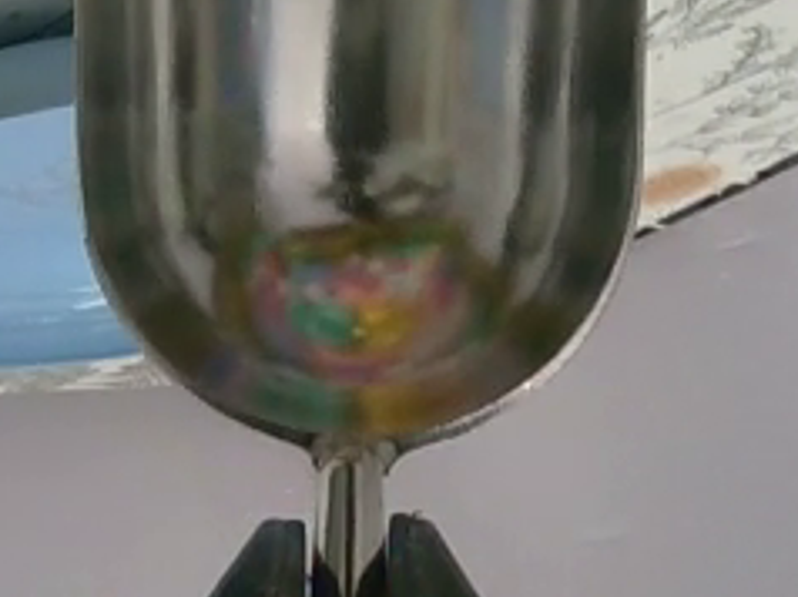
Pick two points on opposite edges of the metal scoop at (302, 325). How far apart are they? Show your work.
True span ≈ 4.8 cm
Endpoints: (131, 323), (580, 330)
Span in pixels = sqrt((580 - 131)^2 + (330 - 323)^2) = 449 px
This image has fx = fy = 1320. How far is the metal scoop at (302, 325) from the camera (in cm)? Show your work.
Depth = focal length * true span / span in pixels = 1320 * 4.8 / 449 = 14.1 cm
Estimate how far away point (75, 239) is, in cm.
39.2
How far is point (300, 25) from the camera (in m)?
0.133
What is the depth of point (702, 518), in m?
0.552
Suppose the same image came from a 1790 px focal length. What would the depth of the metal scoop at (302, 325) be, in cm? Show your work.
Depth = focal length * true span / span in pixels = 1790 * 4.8 / 449 = 19.1 cm
